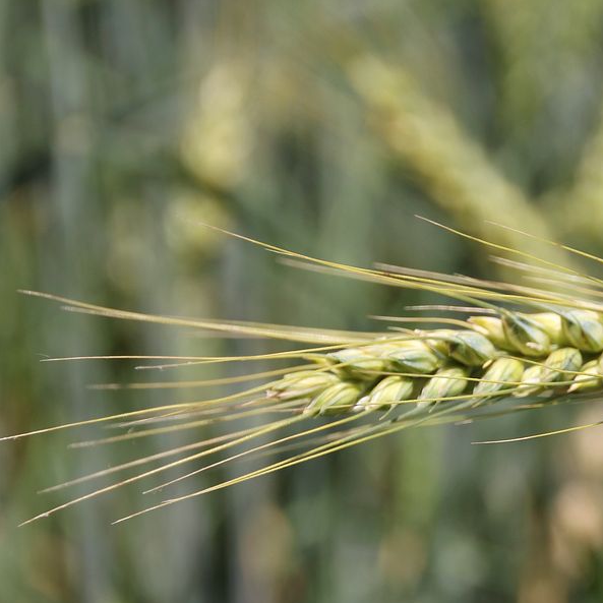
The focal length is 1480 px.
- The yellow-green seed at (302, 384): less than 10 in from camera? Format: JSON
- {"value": true}
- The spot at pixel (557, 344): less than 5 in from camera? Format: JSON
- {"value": false}
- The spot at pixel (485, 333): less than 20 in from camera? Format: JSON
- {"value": true}
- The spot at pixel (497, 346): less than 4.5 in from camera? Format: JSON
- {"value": false}
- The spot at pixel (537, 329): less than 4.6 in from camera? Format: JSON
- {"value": false}
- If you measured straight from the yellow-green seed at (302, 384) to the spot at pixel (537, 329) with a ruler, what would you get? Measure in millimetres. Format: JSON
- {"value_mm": 36}
